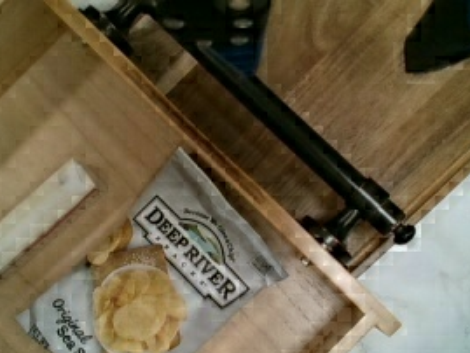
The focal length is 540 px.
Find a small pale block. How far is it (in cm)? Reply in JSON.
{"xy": [28, 217], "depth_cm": 41.2}
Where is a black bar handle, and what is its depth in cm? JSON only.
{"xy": [285, 131], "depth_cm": 38.3}
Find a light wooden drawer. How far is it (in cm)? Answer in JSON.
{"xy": [21, 112], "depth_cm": 45.7}
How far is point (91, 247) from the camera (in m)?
0.440
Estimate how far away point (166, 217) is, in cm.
41.3
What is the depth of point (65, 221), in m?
0.445
